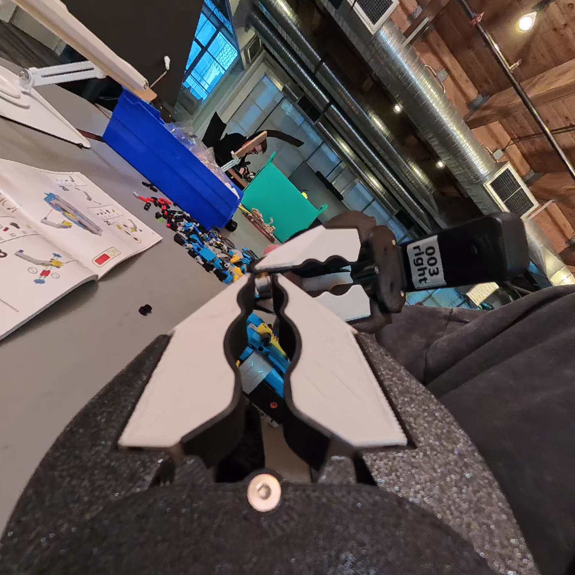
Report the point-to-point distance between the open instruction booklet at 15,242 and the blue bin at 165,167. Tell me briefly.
Around 45.5 centimeters.

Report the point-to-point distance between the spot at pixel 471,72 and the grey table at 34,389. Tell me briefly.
Around 501.5 centimeters.

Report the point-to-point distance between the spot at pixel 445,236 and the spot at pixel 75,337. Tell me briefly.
Around 27.4 centimeters.

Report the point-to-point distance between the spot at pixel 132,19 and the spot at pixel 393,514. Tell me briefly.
Around 57.8 centimeters.

